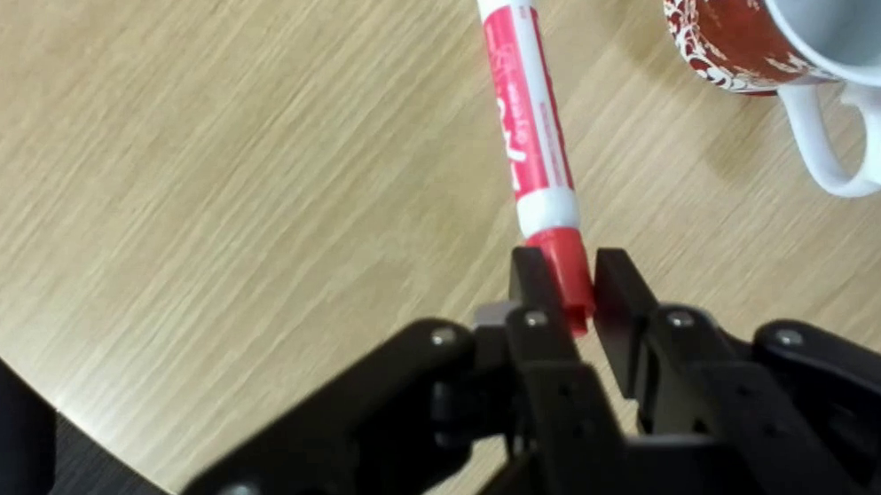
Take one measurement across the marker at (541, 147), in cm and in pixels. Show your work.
Physical size: about 1.6 cm
Edge pixels: (507, 154), (564, 144)
Size in the image = sqrt((564 - 507)^2 + (154 - 144)^2) = 58 px
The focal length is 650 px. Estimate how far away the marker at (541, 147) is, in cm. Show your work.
Depth = focal length * physical size / size in the image = 650 * 1.6 / 58 = 17.9 cm
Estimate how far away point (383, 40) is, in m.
0.301
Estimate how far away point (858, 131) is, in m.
0.299
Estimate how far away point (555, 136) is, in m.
0.184
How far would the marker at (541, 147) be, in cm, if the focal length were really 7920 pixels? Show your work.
Depth = focal length * physical size / size in the image = 7920 * 1.6 / 58 = 218.5 cm
